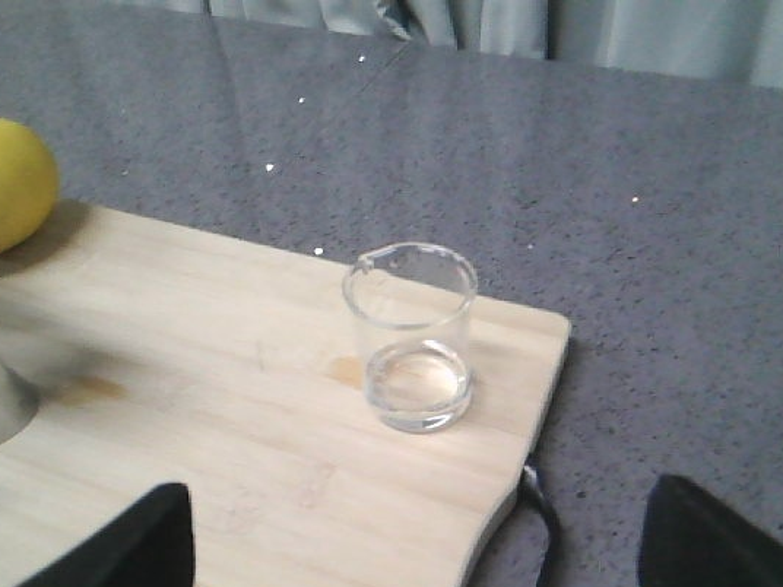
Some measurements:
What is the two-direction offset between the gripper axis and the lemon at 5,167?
Left by 196 millimetres, then up by 25 millimetres.
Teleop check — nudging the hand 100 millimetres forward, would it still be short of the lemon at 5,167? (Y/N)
Y.
